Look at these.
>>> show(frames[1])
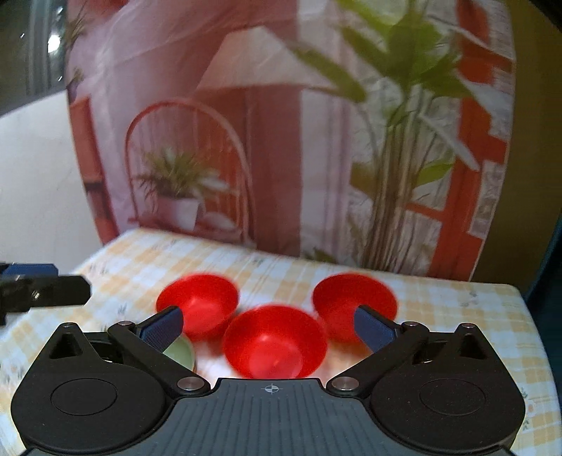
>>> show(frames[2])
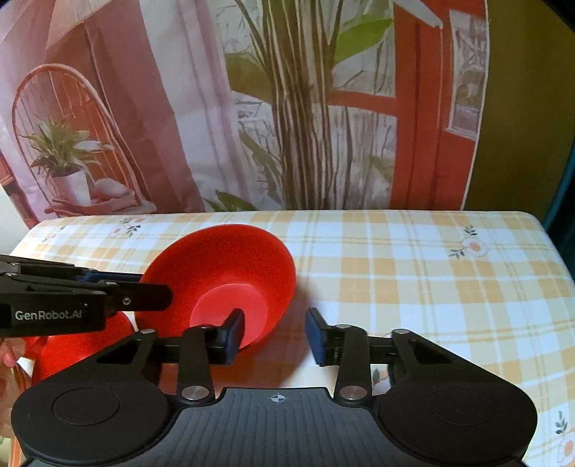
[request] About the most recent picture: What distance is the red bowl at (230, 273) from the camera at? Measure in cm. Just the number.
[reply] 20.3
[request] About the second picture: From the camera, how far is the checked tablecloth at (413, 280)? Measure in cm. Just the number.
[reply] 21.1
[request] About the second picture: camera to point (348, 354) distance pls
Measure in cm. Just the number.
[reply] 7.7
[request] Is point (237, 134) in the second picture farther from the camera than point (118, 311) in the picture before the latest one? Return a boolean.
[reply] false
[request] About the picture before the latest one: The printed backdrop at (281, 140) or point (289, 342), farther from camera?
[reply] printed backdrop at (281, 140)
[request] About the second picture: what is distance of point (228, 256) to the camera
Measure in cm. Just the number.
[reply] 19.9
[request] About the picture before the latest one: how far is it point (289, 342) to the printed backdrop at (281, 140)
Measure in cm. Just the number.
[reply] 36.3
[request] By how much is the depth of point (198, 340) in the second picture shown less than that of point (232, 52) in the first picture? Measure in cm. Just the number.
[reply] 32.0
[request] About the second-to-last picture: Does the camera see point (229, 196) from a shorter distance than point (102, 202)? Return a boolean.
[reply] true
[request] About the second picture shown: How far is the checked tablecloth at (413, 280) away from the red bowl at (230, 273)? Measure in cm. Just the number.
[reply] 15.5
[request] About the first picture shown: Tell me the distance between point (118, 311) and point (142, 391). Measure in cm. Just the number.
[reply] 41.8
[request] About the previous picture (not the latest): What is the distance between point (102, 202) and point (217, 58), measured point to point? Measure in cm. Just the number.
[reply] 67.8
